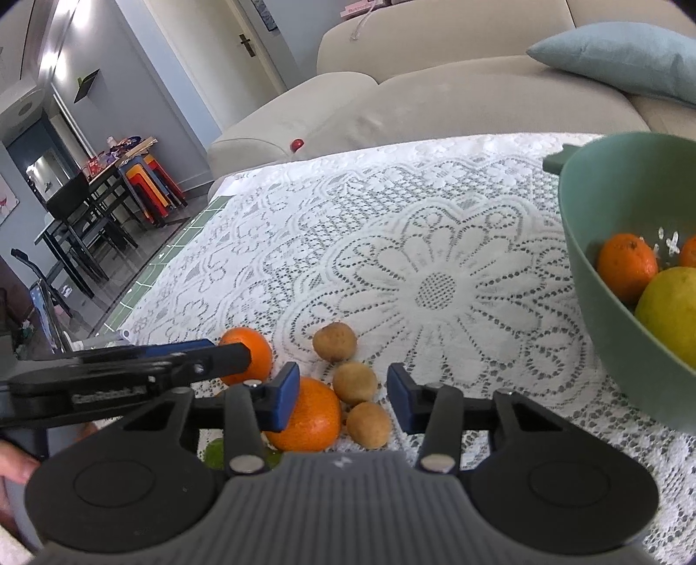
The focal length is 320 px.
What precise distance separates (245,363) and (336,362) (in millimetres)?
63

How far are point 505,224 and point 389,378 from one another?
0.618 ft

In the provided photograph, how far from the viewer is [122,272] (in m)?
2.267

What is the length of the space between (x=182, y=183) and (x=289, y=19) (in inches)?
68.70

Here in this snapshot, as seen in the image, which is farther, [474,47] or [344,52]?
[344,52]

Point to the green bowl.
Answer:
[579,244]

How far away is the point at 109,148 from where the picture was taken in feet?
7.937

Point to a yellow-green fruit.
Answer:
(672, 307)

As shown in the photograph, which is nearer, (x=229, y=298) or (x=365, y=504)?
(x=365, y=504)

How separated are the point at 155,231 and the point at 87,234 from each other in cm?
69.3

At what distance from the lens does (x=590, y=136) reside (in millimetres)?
282

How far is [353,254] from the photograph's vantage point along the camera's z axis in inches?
11.75

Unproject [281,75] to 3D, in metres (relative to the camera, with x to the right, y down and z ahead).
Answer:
(-0.561, -1.964, 2.431)

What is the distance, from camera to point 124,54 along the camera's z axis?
148.9 cm

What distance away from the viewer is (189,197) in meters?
2.498

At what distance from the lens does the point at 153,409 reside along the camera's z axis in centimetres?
7.3

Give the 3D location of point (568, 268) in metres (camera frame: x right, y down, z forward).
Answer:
(0.158, -0.018, 0.189)

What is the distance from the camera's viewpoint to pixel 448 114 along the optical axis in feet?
1.530

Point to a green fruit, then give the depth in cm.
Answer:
(214, 452), 15.4 cm
